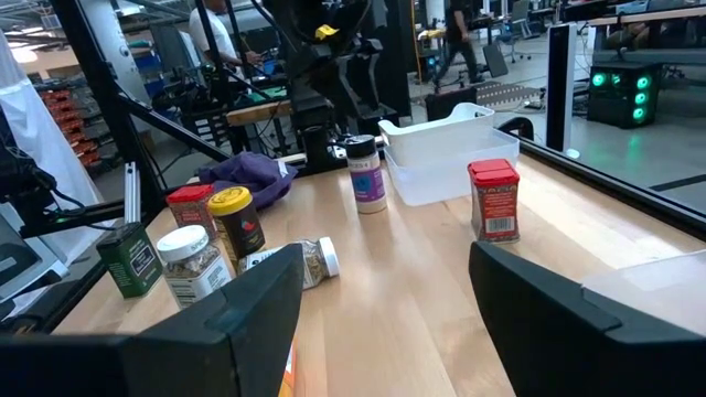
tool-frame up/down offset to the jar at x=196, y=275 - down: 0.135m
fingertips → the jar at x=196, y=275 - 0.285m
